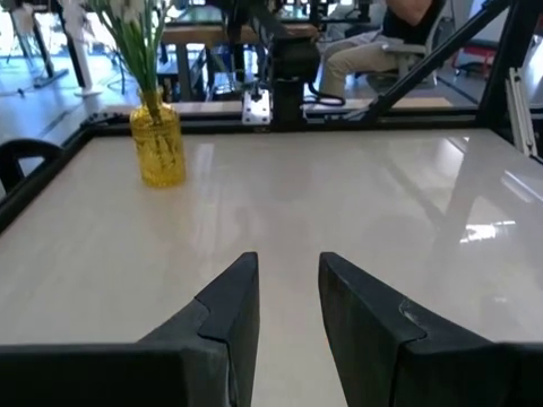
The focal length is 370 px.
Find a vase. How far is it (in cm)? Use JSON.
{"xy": [154, 118], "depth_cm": 47.7}
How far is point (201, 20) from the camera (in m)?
1.845
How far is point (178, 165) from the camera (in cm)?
51.6
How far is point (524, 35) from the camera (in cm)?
58.0
